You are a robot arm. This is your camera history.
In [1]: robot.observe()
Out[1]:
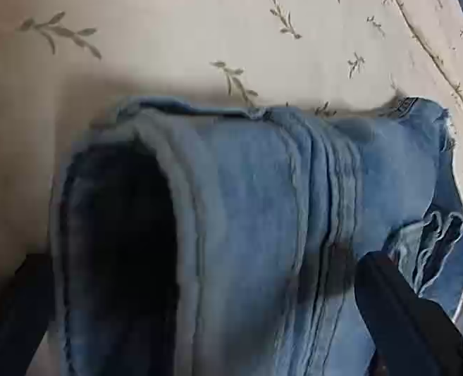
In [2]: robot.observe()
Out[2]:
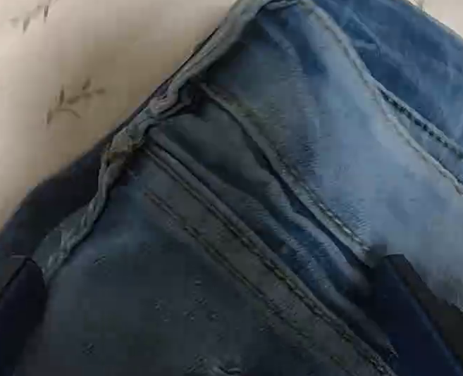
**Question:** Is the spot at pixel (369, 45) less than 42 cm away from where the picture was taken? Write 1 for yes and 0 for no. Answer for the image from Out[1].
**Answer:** 1

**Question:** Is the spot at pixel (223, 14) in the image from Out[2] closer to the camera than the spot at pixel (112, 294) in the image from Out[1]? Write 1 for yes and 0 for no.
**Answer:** 0

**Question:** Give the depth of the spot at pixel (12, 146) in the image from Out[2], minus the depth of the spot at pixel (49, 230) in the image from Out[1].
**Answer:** 7.2 cm

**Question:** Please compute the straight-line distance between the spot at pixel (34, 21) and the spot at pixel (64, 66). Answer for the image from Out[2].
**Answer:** 2.9 cm

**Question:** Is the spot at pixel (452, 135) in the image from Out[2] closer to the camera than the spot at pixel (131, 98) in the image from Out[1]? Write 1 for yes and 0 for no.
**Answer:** 0

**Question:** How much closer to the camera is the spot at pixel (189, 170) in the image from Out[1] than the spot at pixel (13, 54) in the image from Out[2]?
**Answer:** 8.5 cm

